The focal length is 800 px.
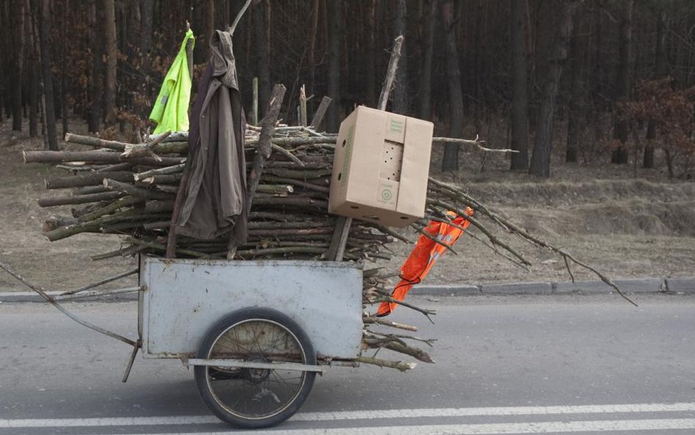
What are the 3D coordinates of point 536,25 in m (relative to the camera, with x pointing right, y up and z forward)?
(7.02, 7.15, 29.77)

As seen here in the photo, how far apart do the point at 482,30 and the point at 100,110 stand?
58.7 ft

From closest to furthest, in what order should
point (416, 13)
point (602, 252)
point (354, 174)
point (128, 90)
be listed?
point (354, 174) < point (602, 252) < point (128, 90) < point (416, 13)

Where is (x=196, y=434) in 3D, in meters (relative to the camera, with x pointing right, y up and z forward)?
(-0.91, -1.31, 4.81)

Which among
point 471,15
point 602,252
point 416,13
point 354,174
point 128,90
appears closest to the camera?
point 354,174

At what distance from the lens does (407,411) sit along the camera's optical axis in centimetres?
536

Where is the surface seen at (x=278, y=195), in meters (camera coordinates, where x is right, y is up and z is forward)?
(-0.42, 0.13, 4.82)

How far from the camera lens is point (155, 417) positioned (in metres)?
5.12

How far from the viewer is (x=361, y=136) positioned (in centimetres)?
470

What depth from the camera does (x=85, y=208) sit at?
16.4 ft

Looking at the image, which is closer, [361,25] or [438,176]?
[438,176]

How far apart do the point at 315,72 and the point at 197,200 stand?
26.6 meters

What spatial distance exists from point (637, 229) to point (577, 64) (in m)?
19.0

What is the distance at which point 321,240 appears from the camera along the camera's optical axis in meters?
5.03

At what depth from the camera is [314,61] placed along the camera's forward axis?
28.7 m

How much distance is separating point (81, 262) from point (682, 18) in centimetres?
1802

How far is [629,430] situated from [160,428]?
9.69 ft

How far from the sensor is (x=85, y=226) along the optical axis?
4.83m

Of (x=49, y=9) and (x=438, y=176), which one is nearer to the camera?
(x=438, y=176)

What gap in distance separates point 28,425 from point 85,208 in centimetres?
140

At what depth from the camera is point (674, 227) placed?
14.5m

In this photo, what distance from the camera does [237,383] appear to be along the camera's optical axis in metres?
5.25

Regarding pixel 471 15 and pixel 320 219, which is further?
pixel 471 15
